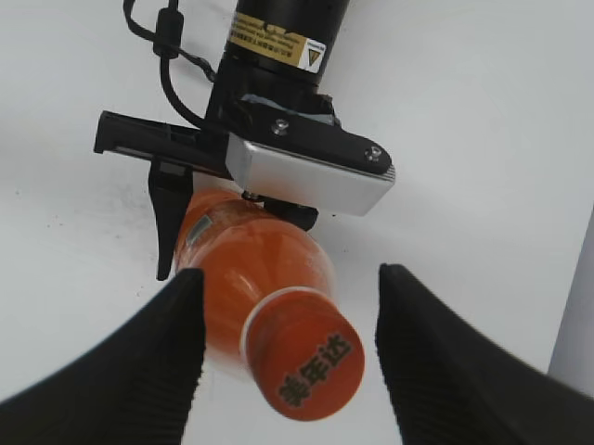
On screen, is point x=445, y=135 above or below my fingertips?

Above

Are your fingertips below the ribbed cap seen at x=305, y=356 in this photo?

No

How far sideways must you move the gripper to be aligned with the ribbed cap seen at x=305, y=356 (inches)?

0.1 inches right

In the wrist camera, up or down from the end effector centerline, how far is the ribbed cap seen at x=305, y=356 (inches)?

0.2 inches down

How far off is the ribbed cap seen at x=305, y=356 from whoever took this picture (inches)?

Roughly 4.4 inches

